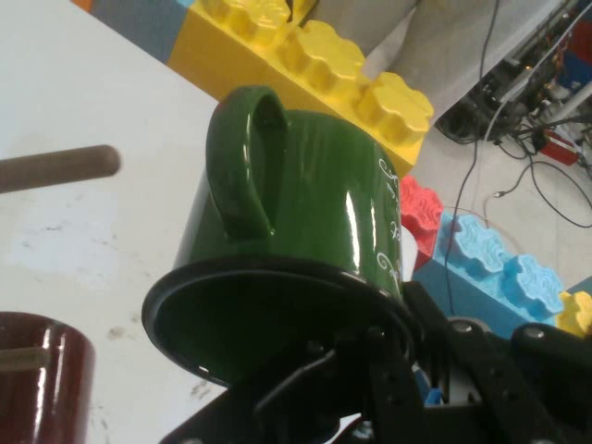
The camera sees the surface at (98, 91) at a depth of 0.6 metres.
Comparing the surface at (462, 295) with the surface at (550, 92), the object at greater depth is the surface at (550, 92).
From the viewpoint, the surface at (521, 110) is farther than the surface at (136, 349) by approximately 1.7 metres.
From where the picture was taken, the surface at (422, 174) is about 1.8 metres away.
